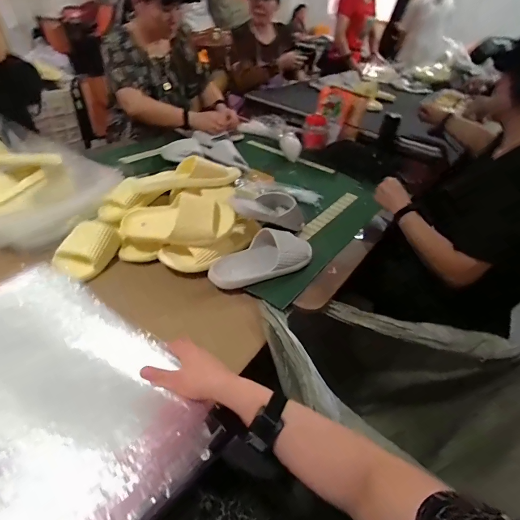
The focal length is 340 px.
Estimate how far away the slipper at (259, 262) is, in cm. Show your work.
Edges: (207, 275), (310, 244)
Physical size parallel to the image plane ≈ 23.9 cm
Apparent size = √((310 - 207)² + (275 - 244)²) = 108 px
Distance from the camera = focal length × physical size / apparent size = 340 × 23.9 / 108 = 75.2 cm
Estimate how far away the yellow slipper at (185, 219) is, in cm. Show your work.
Edges: (123, 218), (237, 218)
Physical size parallel to the image plane ≈ 24.5 cm
Apparent size = 237 - 123 = 114 px
Distance from the camera = focal length × physical size / apparent size = 340 × 24.5 / 114 = 73.1 cm
